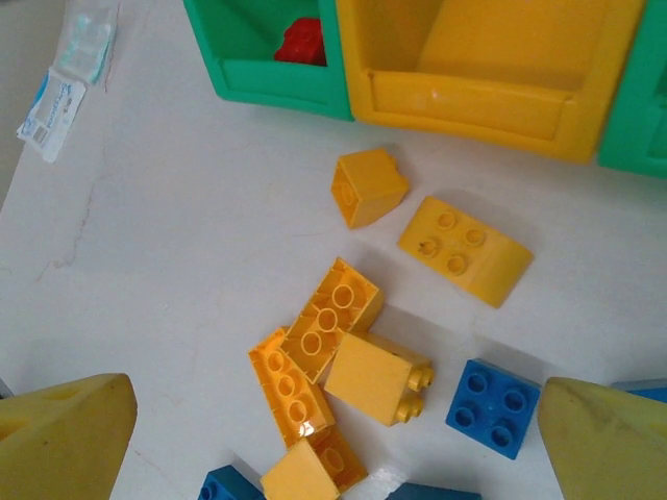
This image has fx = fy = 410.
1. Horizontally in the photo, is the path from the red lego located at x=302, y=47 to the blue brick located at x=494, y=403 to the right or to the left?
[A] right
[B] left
A
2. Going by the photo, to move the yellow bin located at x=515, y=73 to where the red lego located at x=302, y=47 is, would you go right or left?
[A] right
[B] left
B
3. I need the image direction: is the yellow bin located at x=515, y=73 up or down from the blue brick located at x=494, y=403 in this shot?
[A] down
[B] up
B
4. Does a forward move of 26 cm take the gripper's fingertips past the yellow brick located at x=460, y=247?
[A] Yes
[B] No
A
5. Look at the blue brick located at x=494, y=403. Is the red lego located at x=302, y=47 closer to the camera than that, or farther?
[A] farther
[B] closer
A
